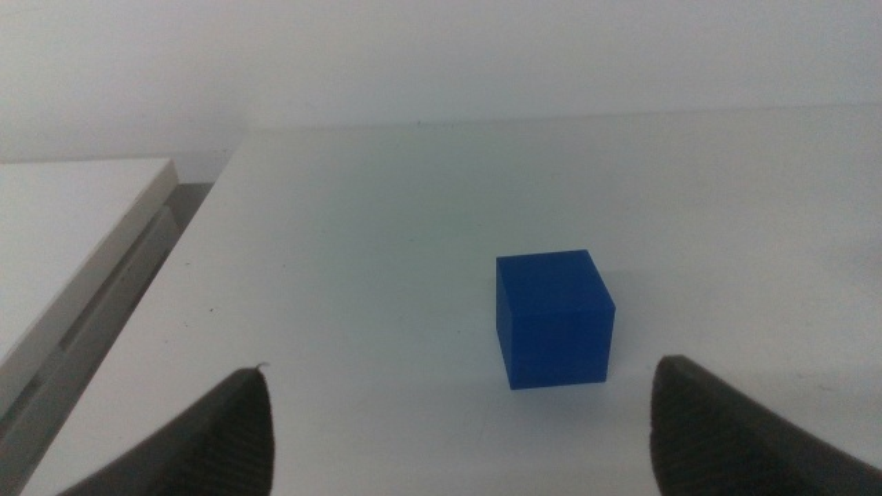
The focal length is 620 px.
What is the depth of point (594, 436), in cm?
29.6
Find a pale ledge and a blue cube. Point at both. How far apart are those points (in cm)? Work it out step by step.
Pale ledge: pixel (69, 262), depth ≈ 43.3 cm
Blue cube: pixel (553, 320), depth ≈ 29.1 cm
Gap in the image plane ≈ 30.9 cm
Depth gap = 43.3 − 29.1 = 14.2 cm
Distance = √(gap in the image plane² + depth gap²) = √(30.9² + 14.2²) = 34.0 cm
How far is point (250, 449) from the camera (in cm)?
10.7
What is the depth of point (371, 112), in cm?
61.0
